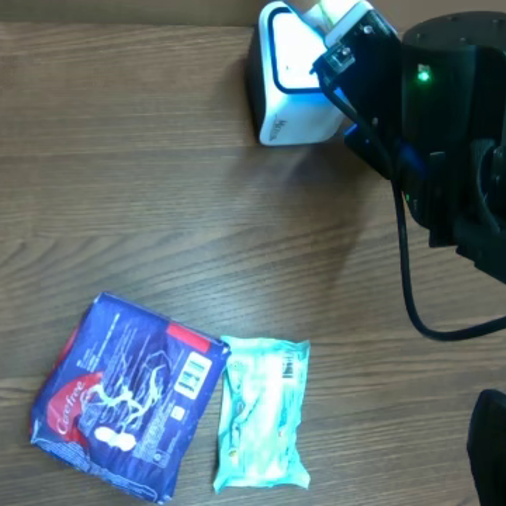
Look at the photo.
**Question:** Would you mind estimating how wide the purple packet seen at 125,394 is? A rough figure will do.
**Answer:** 12 cm

**Question:** Figure out whether the teal packet seen at 266,373 or the purple packet seen at 125,394 is nearer the camera.
**Answer:** The purple packet

